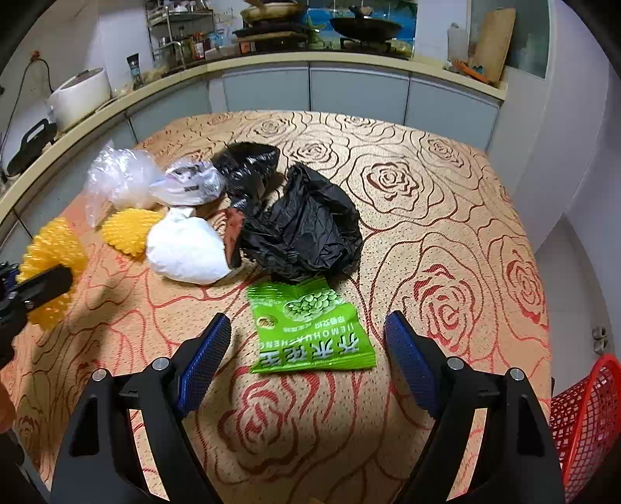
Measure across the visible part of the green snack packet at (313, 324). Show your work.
True span ≈ 4.9 cm
Endpoints: (256, 327), (359, 322)
Apparent span = √((359 - 256)² + (327 - 322)²) = 103 px
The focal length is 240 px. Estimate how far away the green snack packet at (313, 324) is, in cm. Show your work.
Depth = focal length × true span / apparent span = 240 × 4.9 / 103 = 11.4 cm
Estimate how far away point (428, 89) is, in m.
0.62
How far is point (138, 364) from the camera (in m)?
0.11
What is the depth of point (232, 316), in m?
0.14
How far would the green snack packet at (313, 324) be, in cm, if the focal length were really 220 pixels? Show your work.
Depth = focal length × true span / apparent span = 220 × 4.9 / 103 = 10.5 cm
